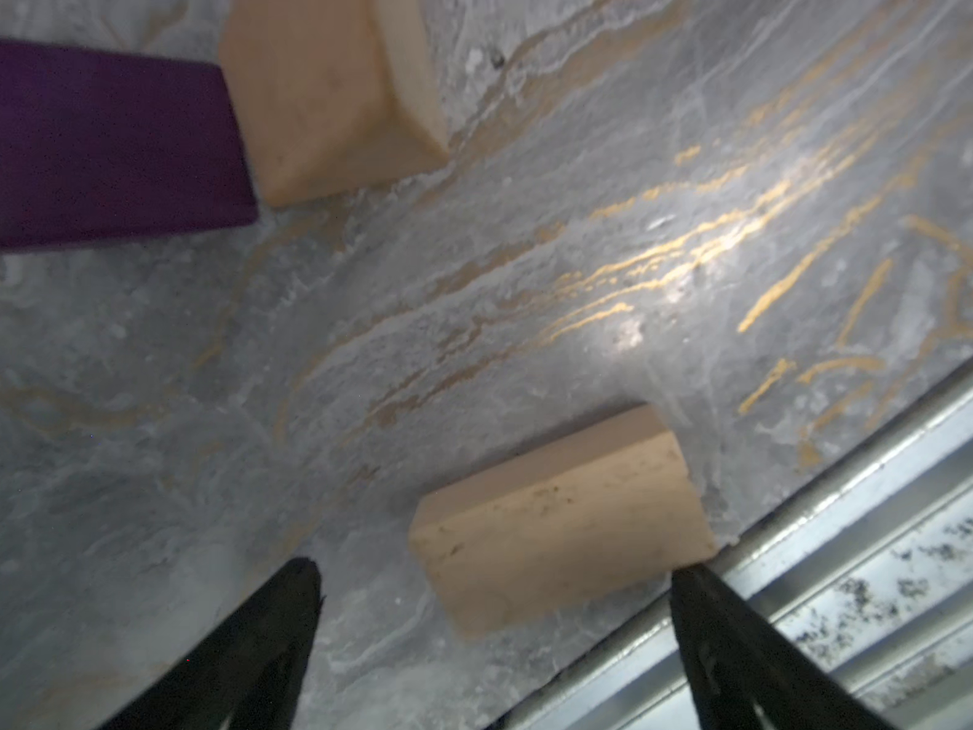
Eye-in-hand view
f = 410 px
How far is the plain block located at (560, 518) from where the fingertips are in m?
0.024 meters
